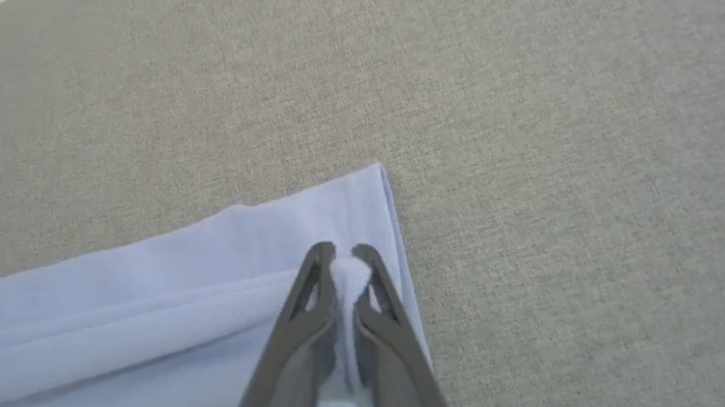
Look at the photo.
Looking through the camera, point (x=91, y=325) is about 17.6cm away.
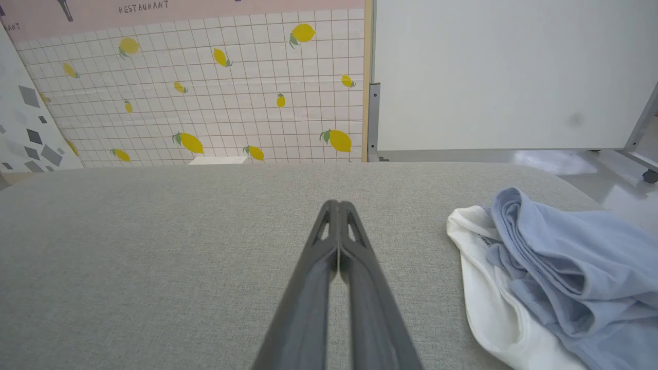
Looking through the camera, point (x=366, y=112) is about 89.8cm away.
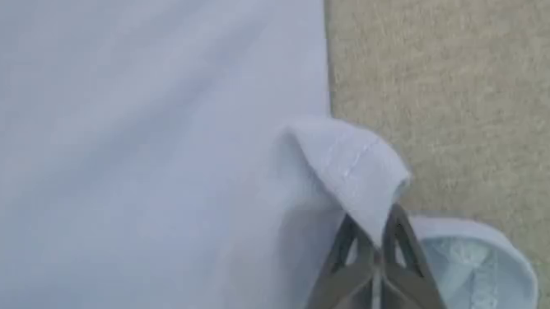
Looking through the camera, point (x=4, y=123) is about 18.6cm away.
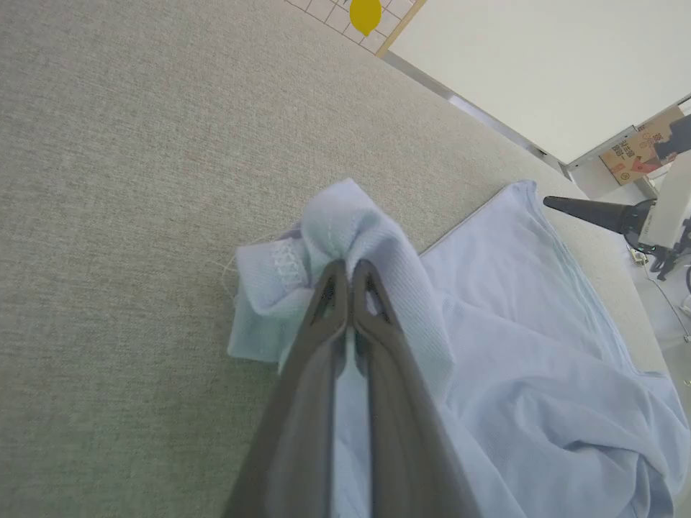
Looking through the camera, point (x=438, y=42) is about 102.7cm away.
